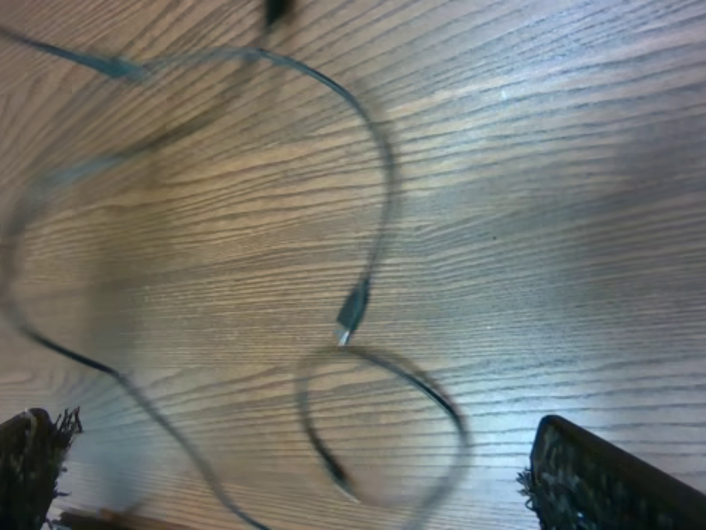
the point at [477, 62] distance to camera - 26.1cm
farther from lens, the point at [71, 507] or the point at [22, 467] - the point at [71, 507]
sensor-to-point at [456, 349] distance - 31.3cm
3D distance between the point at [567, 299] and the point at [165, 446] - 39.5cm
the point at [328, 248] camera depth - 32.9cm
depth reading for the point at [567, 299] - 28.0cm
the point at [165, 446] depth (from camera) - 46.4cm
